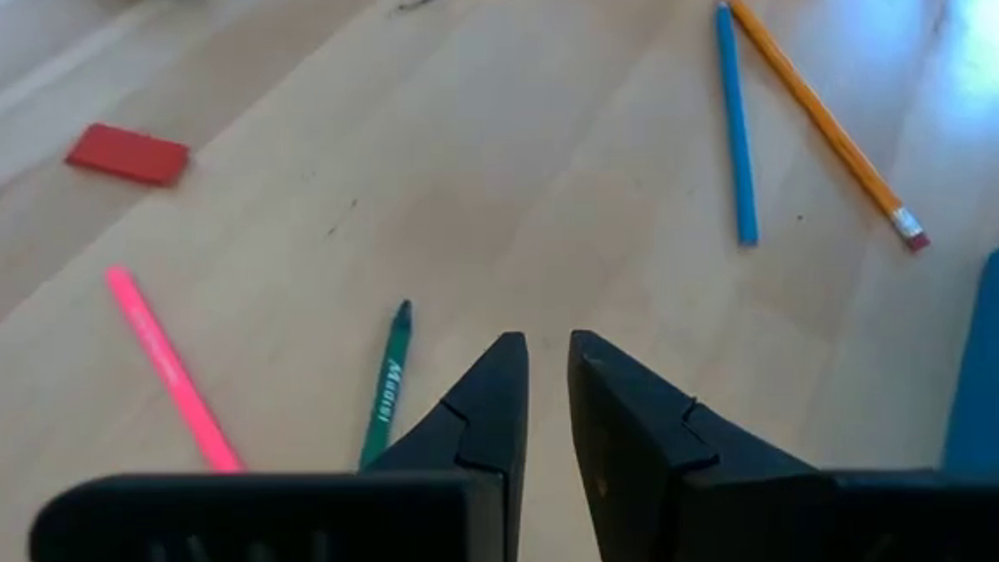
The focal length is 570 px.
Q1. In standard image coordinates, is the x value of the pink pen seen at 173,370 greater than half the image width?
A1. no

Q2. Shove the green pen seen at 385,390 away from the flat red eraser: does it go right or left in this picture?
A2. right

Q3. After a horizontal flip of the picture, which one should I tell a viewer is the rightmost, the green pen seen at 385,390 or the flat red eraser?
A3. the flat red eraser

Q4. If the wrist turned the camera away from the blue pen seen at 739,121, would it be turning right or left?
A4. left

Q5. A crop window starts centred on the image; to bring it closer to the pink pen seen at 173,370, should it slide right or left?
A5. left

